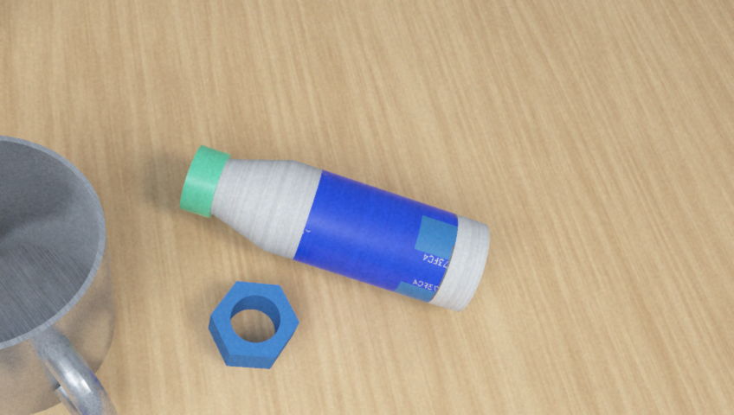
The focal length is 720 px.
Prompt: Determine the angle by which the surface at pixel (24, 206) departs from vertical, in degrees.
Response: Approximately 1°.

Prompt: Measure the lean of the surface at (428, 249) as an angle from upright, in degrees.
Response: Approximately 65°.

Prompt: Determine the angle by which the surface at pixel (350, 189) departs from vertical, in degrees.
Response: Approximately 70°.

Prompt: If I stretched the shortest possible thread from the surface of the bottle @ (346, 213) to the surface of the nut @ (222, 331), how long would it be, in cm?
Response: Approximately 1.4 cm.

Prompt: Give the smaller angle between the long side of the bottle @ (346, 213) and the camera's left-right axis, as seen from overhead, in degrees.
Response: Approximately 13°.

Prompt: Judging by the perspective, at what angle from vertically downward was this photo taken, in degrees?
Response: Approximately 32°.

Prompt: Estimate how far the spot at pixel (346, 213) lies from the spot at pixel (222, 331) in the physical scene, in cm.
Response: Approximately 7.0 cm.

